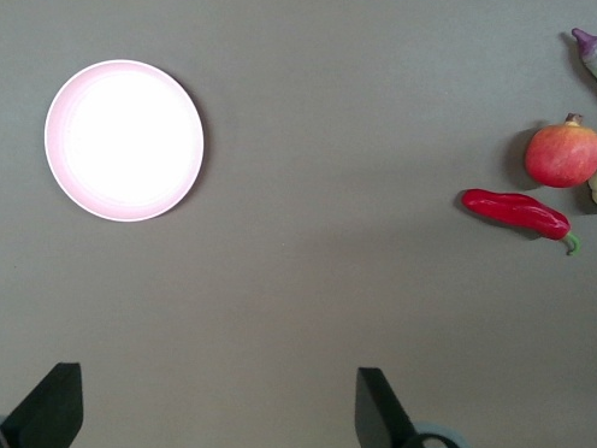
I'm curious how wide the pink plate is. (in centimetres) 19.7
Guess how far the pink plate is from the lens. (in centimetres) 59.4
Based on this photo, what's the distance between the pink plate at (123, 129) and the pomegranate at (565, 152) (centimetres)? 53.0
